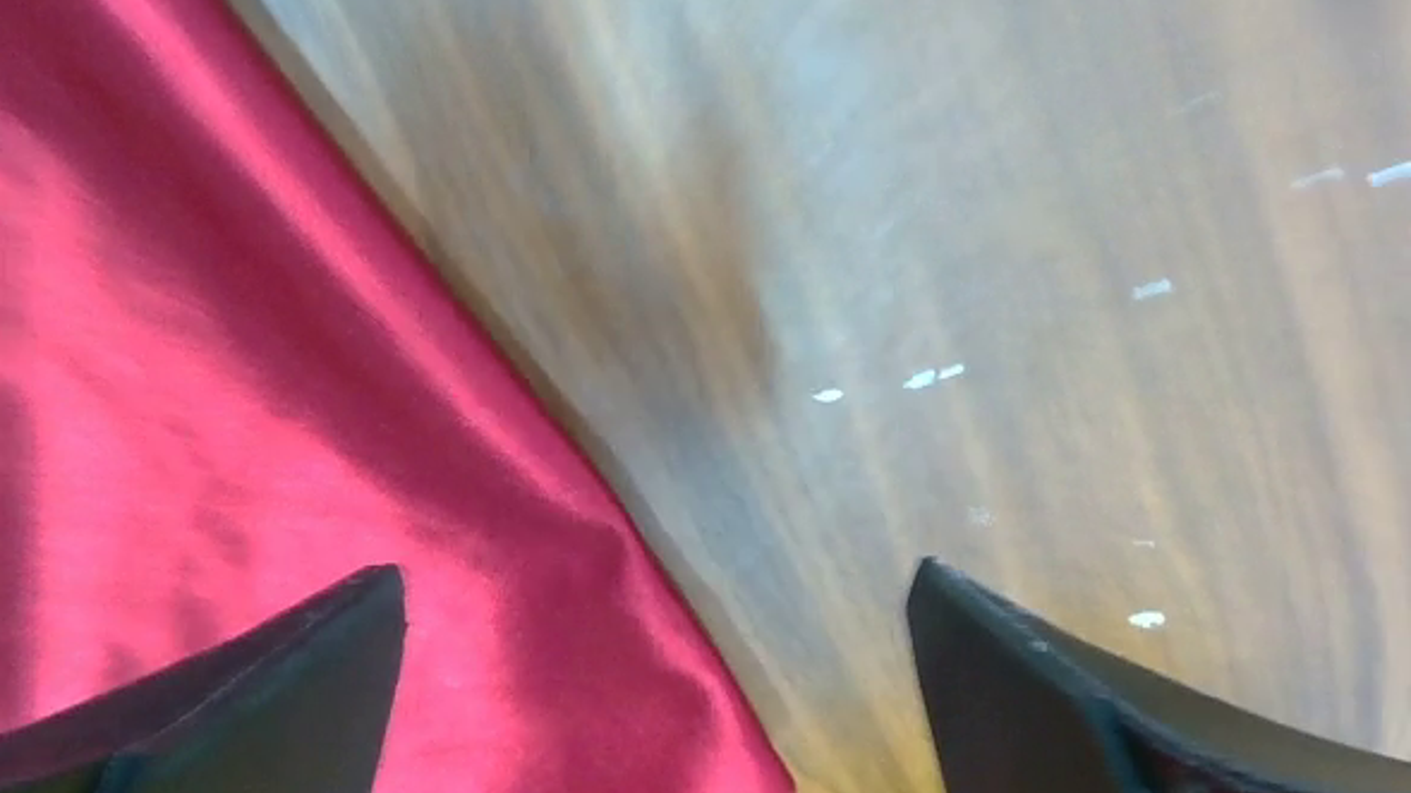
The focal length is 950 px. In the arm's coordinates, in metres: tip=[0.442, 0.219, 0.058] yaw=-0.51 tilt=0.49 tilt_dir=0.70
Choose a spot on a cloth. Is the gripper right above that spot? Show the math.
Cloth: pixel (183, 389)
Going straight down, the gripper lands at: (612, 460)
Error right in the picture ≈ -0.080 m
Error up in the picture ≈ 0.020 m
Picture right, in the arm's axes = (cos(yaw), sin(yaw)) = (cos(-0.51), sin(-0.51)) = (0.873, -0.488)
Picture up, in the arm's axes = (-sin(yaw), cos(yaw)) = (0.488, 0.873)
Move = error right * picture right + error up * picture up = -0.080 * (0.873, -0.488) + 0.020 * (0.488, 0.873) = (-0.060, 0.056) m
Target = tip + move = (0.442, 0.219) + (-0.060, 0.056) = (0.382, 0.275) m
Length of the move = sqrt((-0.060)^2 + 0.056^2) = 0.082 m
Lined up (within 0.02 m)? 0.082 >= 0.02, so no
